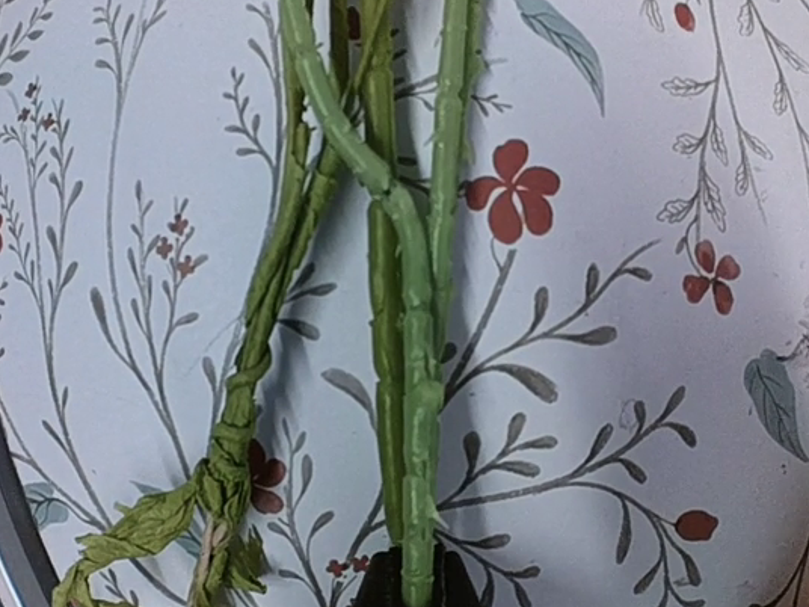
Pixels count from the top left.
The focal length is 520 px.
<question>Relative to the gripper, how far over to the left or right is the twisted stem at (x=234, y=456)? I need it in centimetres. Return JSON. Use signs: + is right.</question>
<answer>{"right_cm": -3.5}</answer>
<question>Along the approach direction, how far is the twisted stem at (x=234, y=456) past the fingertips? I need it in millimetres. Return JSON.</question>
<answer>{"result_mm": 9}</answer>
